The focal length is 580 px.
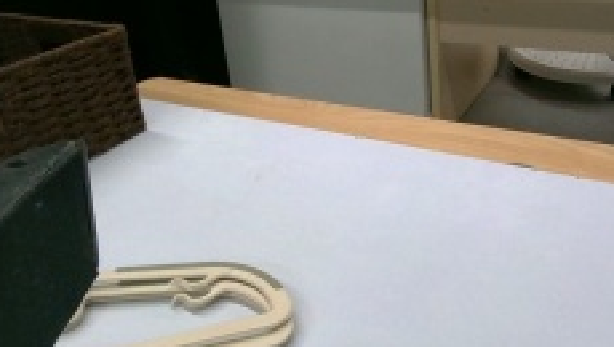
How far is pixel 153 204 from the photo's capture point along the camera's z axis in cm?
50.4

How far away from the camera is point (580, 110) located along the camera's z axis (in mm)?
1759

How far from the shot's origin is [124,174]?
0.56m

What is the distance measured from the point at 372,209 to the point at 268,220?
0.267 ft

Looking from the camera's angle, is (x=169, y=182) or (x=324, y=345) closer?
(x=324, y=345)

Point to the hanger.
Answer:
(276, 318)

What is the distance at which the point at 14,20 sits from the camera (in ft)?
2.24

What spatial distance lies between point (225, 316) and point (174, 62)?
4.679 ft

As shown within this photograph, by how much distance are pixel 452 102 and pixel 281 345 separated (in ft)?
4.96

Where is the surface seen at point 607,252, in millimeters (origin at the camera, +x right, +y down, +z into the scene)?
(193, 50, 375)

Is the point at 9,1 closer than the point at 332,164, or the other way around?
the point at 332,164

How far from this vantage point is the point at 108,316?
39.0 centimetres

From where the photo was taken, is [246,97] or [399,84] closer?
[246,97]

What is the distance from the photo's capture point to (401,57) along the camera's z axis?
163.0 cm

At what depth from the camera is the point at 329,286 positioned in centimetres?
38.5

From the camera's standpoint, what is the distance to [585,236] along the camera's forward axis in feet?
1.28

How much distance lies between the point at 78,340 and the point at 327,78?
1.46m

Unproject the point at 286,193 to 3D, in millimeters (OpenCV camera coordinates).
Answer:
(-17, 16, 489)
